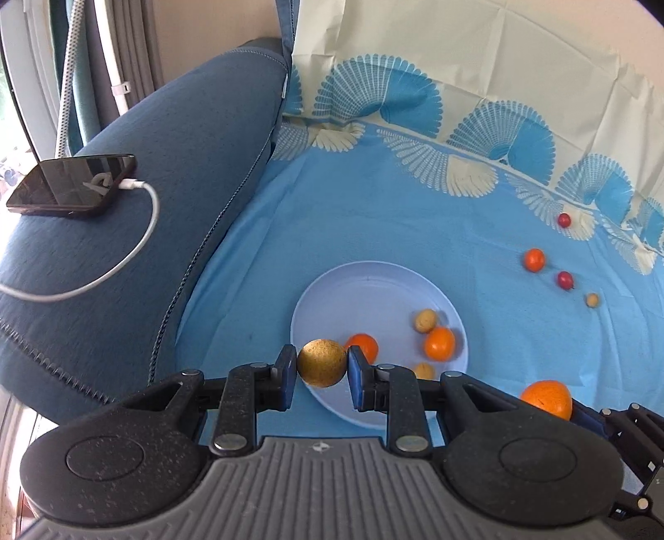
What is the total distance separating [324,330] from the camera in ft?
1.074

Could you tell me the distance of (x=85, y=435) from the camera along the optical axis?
4.8 centimetres

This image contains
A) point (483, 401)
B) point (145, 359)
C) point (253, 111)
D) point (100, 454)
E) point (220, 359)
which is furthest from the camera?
point (253, 111)

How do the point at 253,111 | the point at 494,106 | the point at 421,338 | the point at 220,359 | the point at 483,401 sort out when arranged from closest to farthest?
the point at 483,401, the point at 220,359, the point at 421,338, the point at 253,111, the point at 494,106

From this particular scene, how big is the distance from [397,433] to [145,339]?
256 millimetres

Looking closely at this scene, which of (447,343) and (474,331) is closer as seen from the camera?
(447,343)

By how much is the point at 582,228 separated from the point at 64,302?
844 millimetres

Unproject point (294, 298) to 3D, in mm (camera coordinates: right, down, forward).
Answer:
(-34, 22, 359)

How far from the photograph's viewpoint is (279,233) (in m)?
0.412

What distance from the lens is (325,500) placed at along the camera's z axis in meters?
0.043

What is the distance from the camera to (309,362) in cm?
13.4

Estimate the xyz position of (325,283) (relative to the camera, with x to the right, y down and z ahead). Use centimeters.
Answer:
(0.2, 0.6, 34.9)

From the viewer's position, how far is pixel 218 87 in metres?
0.375

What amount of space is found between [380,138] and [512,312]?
0.391 metres

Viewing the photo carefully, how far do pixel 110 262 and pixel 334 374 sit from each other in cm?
19.2

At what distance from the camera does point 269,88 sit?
0.461m

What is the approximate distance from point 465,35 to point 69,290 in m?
0.689

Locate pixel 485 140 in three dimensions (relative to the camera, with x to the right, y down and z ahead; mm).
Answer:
(338, -290, 537)

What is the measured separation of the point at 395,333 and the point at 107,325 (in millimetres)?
287

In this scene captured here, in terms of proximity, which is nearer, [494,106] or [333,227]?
[333,227]

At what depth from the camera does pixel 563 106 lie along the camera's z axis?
1.415 feet

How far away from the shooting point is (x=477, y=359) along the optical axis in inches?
13.03
